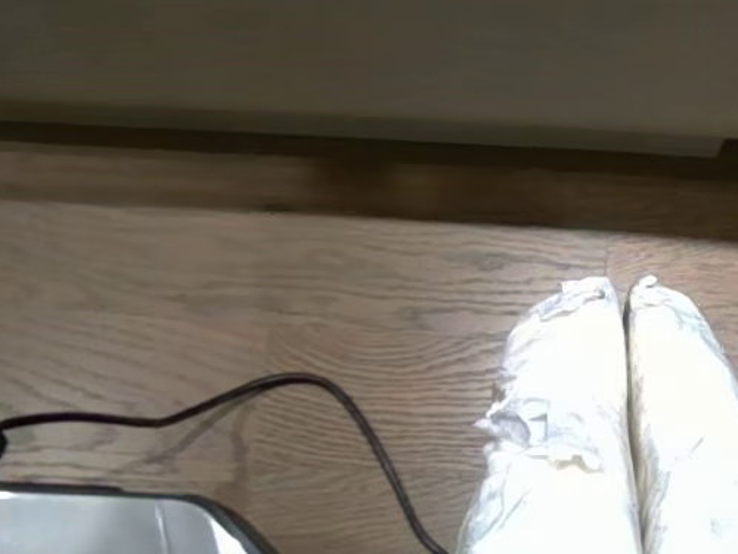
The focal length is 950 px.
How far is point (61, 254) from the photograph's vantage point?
0.963 m

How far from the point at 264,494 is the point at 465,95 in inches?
15.25

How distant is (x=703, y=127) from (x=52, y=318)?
2.028 feet

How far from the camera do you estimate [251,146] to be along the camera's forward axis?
96.8 centimetres

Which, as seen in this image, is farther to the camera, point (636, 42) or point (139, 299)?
point (139, 299)

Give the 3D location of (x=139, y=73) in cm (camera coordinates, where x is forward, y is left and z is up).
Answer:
(82.9, 18.0, 16.2)

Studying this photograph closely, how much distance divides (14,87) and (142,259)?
0.588ft

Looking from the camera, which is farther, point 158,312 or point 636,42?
point 158,312

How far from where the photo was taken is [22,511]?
0.622 meters

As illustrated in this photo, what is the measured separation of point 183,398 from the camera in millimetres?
896

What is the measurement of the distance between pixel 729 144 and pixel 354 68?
372 mm

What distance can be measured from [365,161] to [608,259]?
0.834 feet

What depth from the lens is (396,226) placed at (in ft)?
3.004

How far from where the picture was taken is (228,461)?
86.9 centimetres

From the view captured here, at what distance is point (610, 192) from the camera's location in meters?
0.890

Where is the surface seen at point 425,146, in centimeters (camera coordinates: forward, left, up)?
(93.8, -5.9, 12.4)

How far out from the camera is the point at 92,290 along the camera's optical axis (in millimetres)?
947

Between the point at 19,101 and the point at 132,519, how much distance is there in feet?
1.492

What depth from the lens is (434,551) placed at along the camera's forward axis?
0.803 metres

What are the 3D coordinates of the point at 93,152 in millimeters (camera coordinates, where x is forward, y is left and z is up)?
(993, 260, 117)
